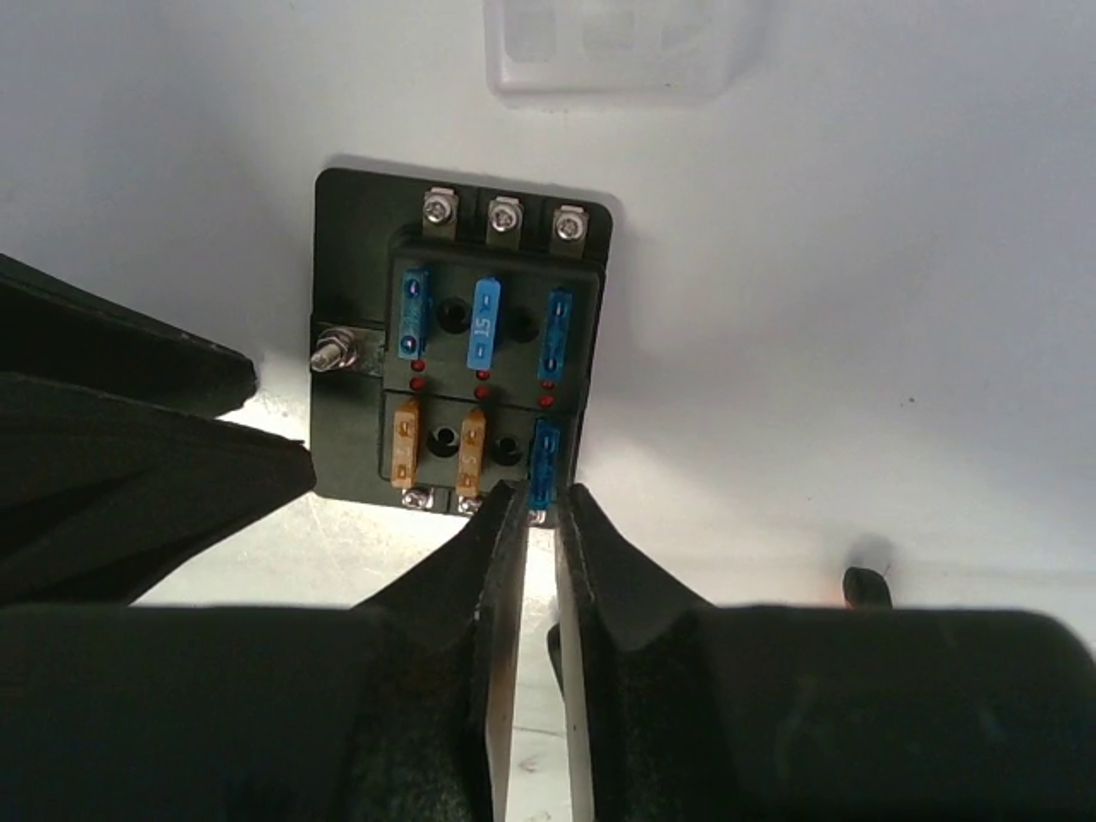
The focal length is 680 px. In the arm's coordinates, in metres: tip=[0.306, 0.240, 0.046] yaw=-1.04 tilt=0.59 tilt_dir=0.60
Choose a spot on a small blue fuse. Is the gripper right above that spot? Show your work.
Small blue fuse: pixel (416, 278)
Spot straight below the gripper: (533, 469)
Error right in the image ≈ -0.024 m
Error up in the image ≈ 0.046 m
Image right, in the arm's axes = (cos(yaw), sin(yaw)) = (cos(-1.04), sin(-1.04)) = (0.506, -0.862)
Image up, in the arm's axes = (-sin(yaw), cos(yaw)) = (0.862, 0.506)
Move = error right × image right + error up × image up = -0.024 × (0.506, -0.862) + 0.046 × (0.862, 0.506) = (0.028, 0.044) m
Target = tip + move = (0.306, 0.240) + (0.028, 0.044) = (0.334, 0.284) m
Distance to move = √(0.028² + 0.044²) = 0.052 m
Lined up (within 0.02 m)? 0.052 ≥ 0.02, so no
